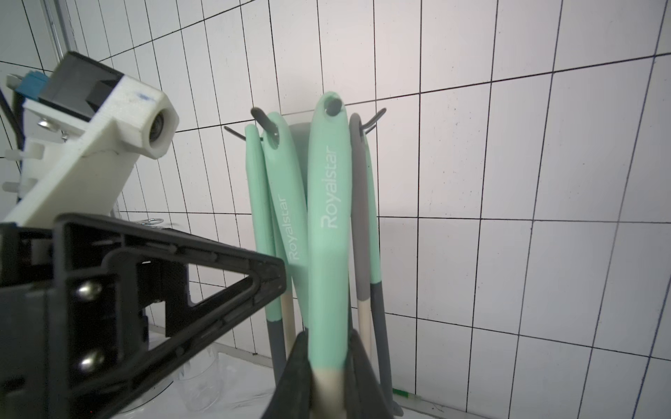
At what distance from the camera does the mint-green handle at (x=329, y=153) appear?
81 mm

Tell me how wide the mint-green handle at (x=329, y=153) is.
14 mm

